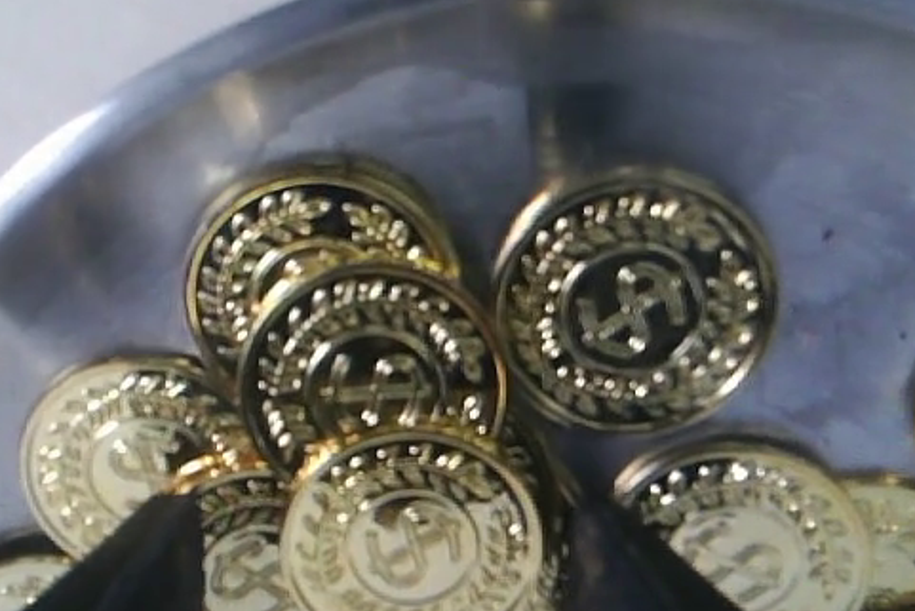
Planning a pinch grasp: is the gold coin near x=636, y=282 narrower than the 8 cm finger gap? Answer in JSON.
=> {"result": true}
